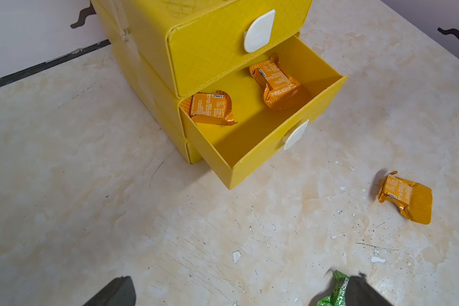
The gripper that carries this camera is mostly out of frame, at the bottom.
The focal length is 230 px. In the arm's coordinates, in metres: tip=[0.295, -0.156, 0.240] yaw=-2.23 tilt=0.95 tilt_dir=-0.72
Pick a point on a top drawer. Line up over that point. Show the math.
Top drawer: pixel (187, 9)
Going straight down, the gripper lands at: (221, 290)
Error right in the picture ≈ -0.036 m
Error up in the picture ≈ 0.179 m
Picture right, in the arm's axes = (cos(yaw), sin(yaw)) = (cos(-2.23), sin(-2.23)) = (-0.612, -0.790)
Picture up, in the arm's axes = (-sin(yaw), cos(yaw)) = (0.790, -0.612)
Move = error right × picture right + error up × picture up = -0.036 × (-0.612, -0.790) + 0.179 × (0.790, -0.612) = (0.163, -0.081) m
Target = tip + move = (0.295, -0.156) + (0.163, -0.081) = (0.458, -0.237) m
Distance to move = √(0.163² + (-0.081)²) = 0.182 m
Lined up before moving (within 0.02 m)? 0.182 ≥ 0.02, so no
